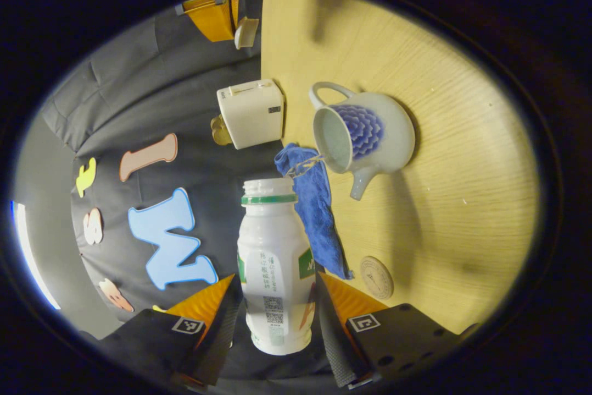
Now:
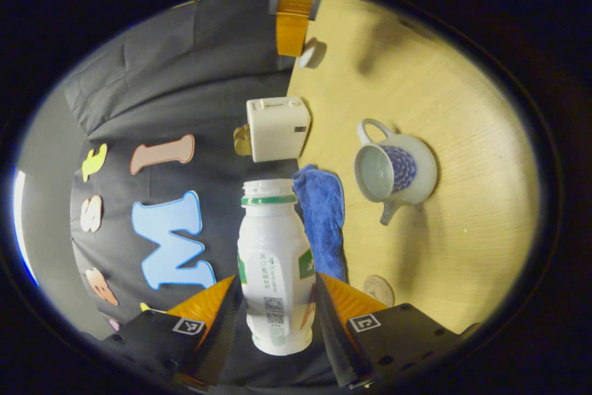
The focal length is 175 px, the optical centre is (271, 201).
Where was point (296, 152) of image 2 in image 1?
[276, 133]
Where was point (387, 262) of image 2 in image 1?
[379, 241]
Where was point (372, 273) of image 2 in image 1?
[366, 253]
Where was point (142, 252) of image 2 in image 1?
[144, 256]
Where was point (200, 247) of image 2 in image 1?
[196, 242]
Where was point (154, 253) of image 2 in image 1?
[155, 255]
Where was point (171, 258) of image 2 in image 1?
[171, 257]
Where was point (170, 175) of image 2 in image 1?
[158, 176]
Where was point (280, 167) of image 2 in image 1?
[266, 152]
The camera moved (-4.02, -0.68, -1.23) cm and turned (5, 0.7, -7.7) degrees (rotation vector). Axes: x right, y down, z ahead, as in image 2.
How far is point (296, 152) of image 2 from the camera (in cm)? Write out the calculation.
Same point in image 1: (276, 133)
Lens distortion: too large to triangulate
Depth by eye ≈ 51.1 cm
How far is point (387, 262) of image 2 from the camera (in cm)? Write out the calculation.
Same point in image 1: (379, 241)
Lens distortion: too large to triangulate
Depth by eye ≈ 20.4 cm
